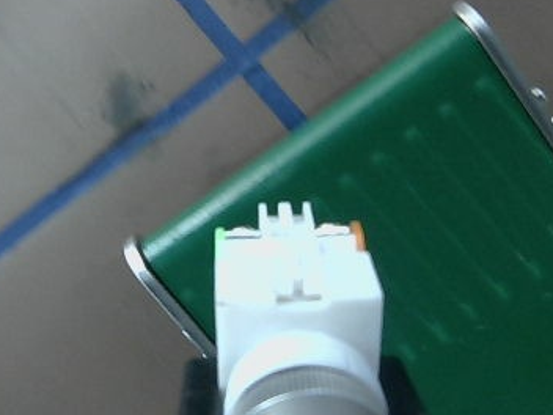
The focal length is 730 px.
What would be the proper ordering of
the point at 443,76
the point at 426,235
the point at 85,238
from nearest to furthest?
the point at 443,76, the point at 426,235, the point at 85,238

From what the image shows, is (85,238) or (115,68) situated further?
(85,238)

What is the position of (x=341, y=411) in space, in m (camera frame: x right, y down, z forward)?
(0.011, 0.035, 0.130)

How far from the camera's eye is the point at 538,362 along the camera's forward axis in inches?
11.92

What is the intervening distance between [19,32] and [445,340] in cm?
22.5

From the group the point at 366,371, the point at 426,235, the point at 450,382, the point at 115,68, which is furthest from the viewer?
the point at 115,68

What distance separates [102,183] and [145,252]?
0.237ft

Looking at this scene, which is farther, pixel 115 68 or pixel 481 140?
pixel 115 68

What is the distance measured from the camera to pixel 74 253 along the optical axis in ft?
1.164

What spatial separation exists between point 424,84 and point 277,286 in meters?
0.141

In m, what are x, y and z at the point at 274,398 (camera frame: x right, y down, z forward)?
(-0.001, 0.034, 0.133)

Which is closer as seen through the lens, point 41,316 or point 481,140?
point 481,140

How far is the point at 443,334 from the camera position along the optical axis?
297 mm

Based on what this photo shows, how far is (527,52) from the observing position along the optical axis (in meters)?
0.332

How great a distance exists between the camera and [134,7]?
316 mm

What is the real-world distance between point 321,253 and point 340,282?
11 mm

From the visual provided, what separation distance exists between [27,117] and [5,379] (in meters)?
0.140

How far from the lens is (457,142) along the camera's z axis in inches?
10.61

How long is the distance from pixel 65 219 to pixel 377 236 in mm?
155

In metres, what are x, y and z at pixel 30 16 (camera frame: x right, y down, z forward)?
(-0.110, -0.085, 0.315)

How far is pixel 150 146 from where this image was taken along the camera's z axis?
13.33 inches

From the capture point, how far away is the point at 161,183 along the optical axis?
345mm

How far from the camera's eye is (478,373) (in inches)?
11.96
